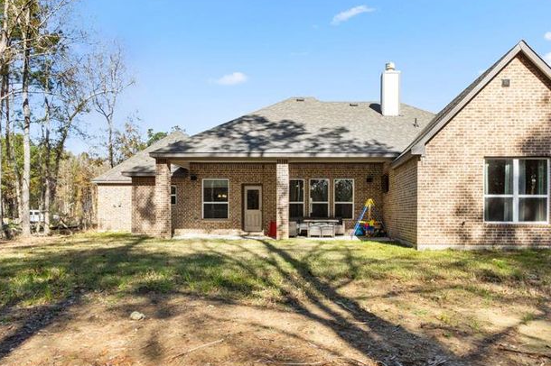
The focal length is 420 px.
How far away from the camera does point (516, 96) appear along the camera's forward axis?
11.5 meters

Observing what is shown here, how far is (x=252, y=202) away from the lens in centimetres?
1827

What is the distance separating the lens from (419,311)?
6.06 metres

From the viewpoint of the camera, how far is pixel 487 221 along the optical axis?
1162cm

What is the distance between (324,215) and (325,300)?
35.3 ft

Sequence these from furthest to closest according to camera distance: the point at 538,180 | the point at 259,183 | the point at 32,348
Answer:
the point at 259,183 → the point at 538,180 → the point at 32,348

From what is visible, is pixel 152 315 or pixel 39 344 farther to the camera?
pixel 152 315

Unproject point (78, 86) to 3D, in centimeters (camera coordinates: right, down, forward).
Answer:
(-1114, -546, 2491)

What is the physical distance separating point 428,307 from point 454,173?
21.2ft

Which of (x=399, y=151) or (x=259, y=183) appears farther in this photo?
(x=259, y=183)

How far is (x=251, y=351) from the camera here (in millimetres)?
4368

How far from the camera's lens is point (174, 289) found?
7.48 metres

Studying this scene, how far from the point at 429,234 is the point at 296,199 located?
697cm

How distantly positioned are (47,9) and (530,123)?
63.3 feet

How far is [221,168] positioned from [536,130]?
1175 centimetres

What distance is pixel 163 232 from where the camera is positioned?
15.8m

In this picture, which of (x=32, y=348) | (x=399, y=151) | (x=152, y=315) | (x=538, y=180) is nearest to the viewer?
(x=32, y=348)

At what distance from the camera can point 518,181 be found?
11576 millimetres

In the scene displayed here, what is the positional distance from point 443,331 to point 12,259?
10301mm

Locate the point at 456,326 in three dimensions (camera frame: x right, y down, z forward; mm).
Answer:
(2381, 1892, 5333)

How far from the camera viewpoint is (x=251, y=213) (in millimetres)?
18187

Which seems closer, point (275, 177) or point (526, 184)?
point (526, 184)

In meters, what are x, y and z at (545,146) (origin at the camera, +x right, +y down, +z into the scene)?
(7.65, -1.03, 11.36)
